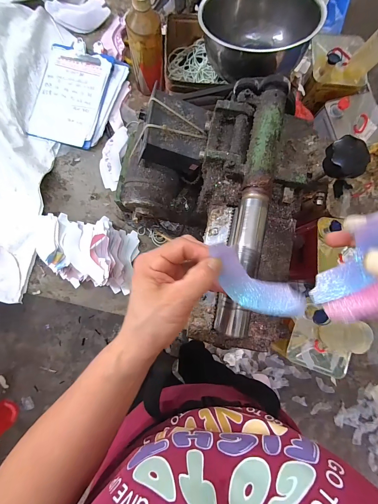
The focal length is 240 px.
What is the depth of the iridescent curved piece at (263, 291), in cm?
23.2
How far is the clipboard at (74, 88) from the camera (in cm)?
54.5
